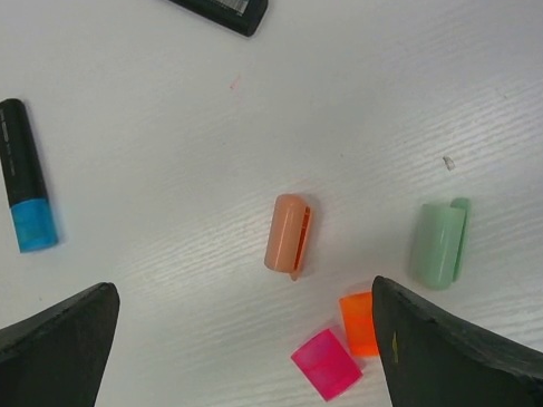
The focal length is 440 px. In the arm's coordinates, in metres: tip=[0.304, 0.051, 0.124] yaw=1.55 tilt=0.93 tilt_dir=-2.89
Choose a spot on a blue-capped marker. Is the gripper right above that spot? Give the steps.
Blue-capped marker: pixel (27, 194)
Going straight down, the gripper lands at: (313, 269)
Gap right in the image ≈ -0.188 m
Gap up in the image ≈ 0.049 m
Image right, in the arm's axes = (cos(yaw), sin(yaw)) = (cos(1.55), sin(1.55)) = (0.021, 1.000)
Image up, in the arm's axes = (-sin(yaw), cos(yaw)) = (-1.000, 0.021)
Move = gap right · image right + gap up · image up = -0.188 · (0.021, 1.000) + 0.049 · (-1.000, 0.021) = (-0.053, -0.187) m
Target = tip + move = (0.304, 0.051) + (-0.053, -0.187) = (0.251, -0.136) m
Length of the move = √((-0.053)² + (-0.187)²) = 0.194 m
Lined up (within 0.02 m)? 0.194 ≥ 0.02, so no
